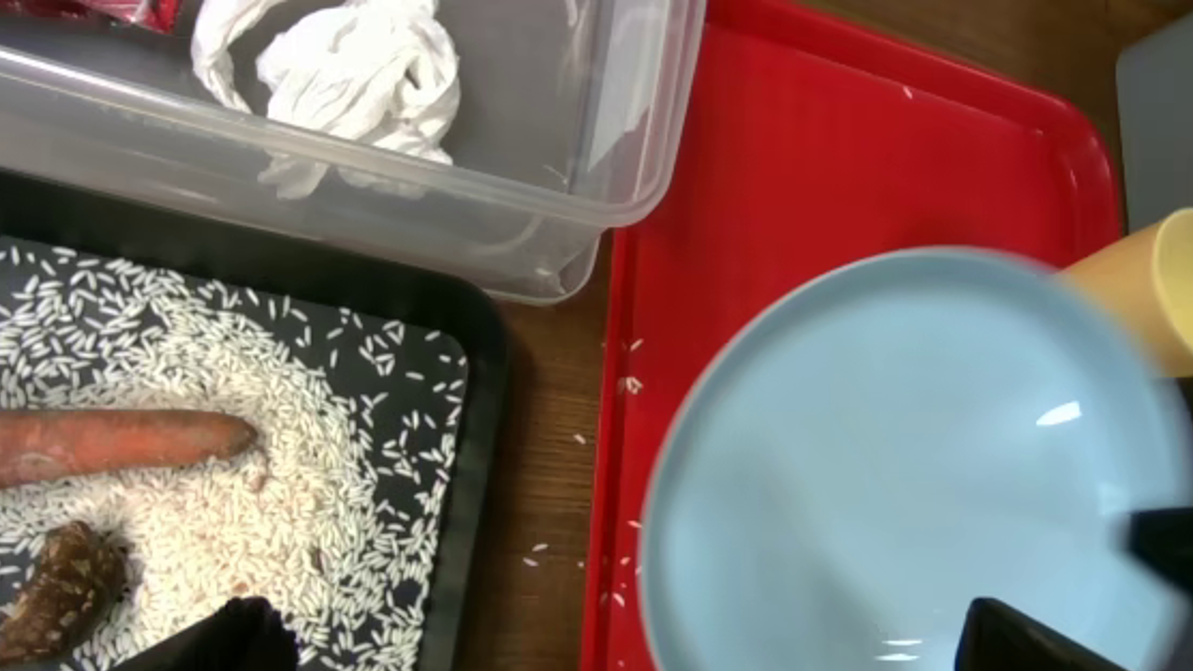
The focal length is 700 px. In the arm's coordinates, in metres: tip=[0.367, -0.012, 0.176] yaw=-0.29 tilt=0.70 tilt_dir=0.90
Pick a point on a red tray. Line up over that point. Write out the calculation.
Red tray: at (870, 151)
Spot straight below the gripper: (479, 562)
Error right in the image ≈ 0.193 m
Error up in the image ≈ 0.207 m
Image right, in the arm's axes = (cos(yaw), sin(yaw)) = (cos(-0.29), sin(-0.29)) = (0.958, -0.286)
Image up, in the arm's axes = (-sin(yaw), cos(yaw)) = (0.286, 0.958)
Move = error right × image right + error up × image up = 0.193 × (0.958, -0.286) + 0.207 × (0.286, 0.958) = (0.244, 0.143) m
Target = tip + move = (0.367, -0.012) + (0.244, 0.143) = (0.611, 0.131) m
Distance to move = √(0.244² + 0.143²) = 0.283 m
Already lined up (within 0.02 m)? 0.283 ≥ 0.02, so no
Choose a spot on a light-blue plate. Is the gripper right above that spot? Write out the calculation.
Light-blue plate: at (932, 431)
Spot straight below the gripper: (479, 562)
Error right in the image ≈ 0.136 m
Error up in the image ≈ 0.045 m
Image right, in the arm's axes = (cos(yaw), sin(yaw)) = (cos(-0.29), sin(-0.29)) = (0.958, -0.286)
Image up, in the arm's axes = (-sin(yaw), cos(yaw)) = (0.286, 0.958)
Move = error right × image right + error up × image up = 0.136 × (0.958, -0.286) + 0.045 × (0.286, 0.958) = (0.143, 0.004) m
Target = tip + move = (0.367, -0.012) + (0.143, 0.004) = (0.510, -0.008) m
Distance to move = √(0.143² + 0.004²) = 0.143 m
Lined up (within 0.02 m)? 0.143 ≥ 0.02, so no
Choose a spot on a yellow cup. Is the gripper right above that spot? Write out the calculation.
Yellow cup: at (1174, 279)
Spot straight below the gripper: (479, 562)
Error right in the image ≈ 0.283 m
Error up in the image ≈ 0.120 m
Image right, in the arm's axes = (cos(yaw), sin(yaw)) = (cos(-0.29), sin(-0.29)) = (0.958, -0.286)
Image up, in the arm's axes = (-sin(yaw), cos(yaw)) = (0.286, 0.958)
Move = error right × image right + error up × image up = 0.283 × (0.958, -0.286) + 0.120 × (0.286, 0.958) = (0.305, 0.034) m
Target = tip + move = (0.367, -0.012) + (0.305, 0.034) = (0.672, 0.022) m
Distance to move = √(0.305² + 0.034²) = 0.307 m
Lined up (within 0.02 m)? 0.307 ≥ 0.02, so no
